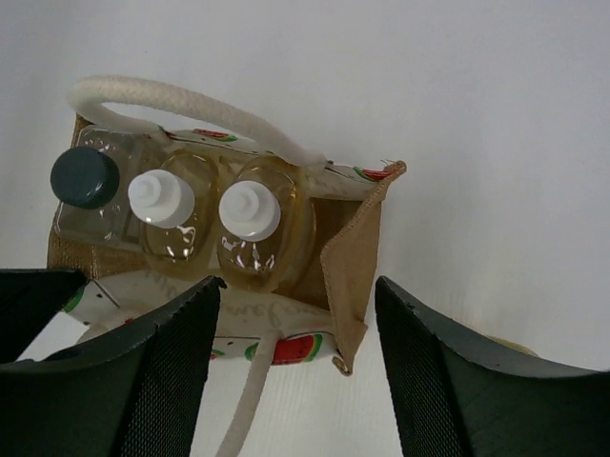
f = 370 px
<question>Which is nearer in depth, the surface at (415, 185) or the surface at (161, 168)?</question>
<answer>The surface at (161, 168).</answer>
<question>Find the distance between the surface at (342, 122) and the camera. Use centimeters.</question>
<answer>Approximately 38.5 centimeters.</answer>
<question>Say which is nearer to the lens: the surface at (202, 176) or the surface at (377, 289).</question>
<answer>The surface at (377, 289).</answer>
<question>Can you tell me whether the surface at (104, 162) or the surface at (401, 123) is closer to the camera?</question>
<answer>The surface at (104, 162).</answer>
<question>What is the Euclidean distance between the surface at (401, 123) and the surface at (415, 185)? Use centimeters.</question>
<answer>Approximately 6.6 centimeters.</answer>
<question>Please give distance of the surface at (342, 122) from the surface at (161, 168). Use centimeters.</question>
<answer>Approximately 21.6 centimeters.</answer>
